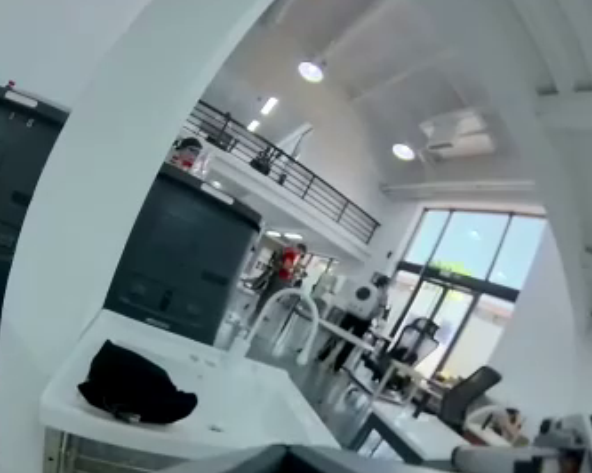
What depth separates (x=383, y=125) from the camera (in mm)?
6581

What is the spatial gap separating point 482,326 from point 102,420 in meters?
5.81

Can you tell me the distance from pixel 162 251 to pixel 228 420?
68.7 centimetres

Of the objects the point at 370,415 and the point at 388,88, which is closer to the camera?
the point at 370,415

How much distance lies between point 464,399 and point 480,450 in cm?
233.5

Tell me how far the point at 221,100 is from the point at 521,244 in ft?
22.32

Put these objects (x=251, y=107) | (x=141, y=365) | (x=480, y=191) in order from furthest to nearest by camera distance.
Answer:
(x=251, y=107), (x=480, y=191), (x=141, y=365)

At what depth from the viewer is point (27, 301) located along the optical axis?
18.81 inches

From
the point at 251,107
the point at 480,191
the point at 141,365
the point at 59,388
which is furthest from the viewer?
the point at 251,107

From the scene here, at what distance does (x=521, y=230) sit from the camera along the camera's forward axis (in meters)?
4.71

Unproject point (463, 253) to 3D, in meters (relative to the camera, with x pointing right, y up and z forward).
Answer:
(3.658, -0.209, 5.530)

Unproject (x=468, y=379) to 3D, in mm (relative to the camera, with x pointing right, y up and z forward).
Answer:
(1426, -1057, 1761)

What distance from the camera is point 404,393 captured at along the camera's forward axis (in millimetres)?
2067

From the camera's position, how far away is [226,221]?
1.12 meters

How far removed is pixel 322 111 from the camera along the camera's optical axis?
6.54 meters

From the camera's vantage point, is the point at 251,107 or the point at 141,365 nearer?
the point at 141,365

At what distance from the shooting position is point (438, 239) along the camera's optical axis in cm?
621.9

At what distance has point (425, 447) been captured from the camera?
918 mm

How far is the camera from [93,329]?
58.8cm

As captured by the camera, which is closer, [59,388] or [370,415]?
[59,388]

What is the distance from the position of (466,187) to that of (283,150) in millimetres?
4072

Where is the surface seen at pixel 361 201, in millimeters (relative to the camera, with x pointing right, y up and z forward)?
(1691, 924, 7122)

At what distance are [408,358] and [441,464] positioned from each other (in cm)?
185.8
